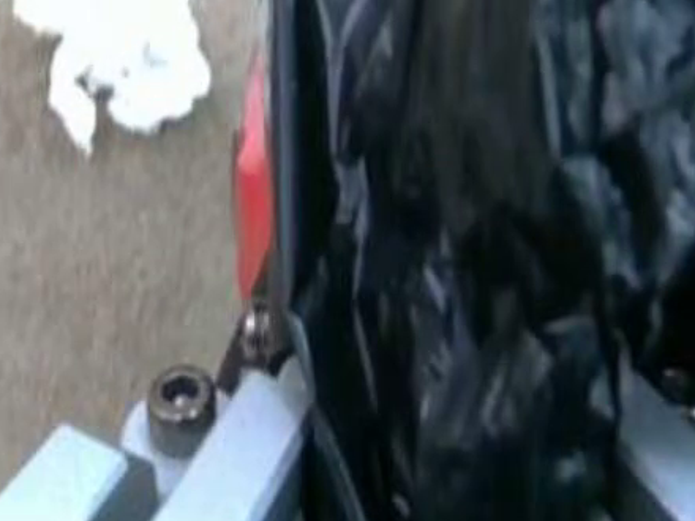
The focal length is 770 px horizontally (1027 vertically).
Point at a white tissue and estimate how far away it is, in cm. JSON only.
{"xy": [120, 35], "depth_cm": 37.2}
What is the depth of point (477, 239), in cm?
10.0
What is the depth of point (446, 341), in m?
0.10
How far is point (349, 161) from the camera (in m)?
0.11
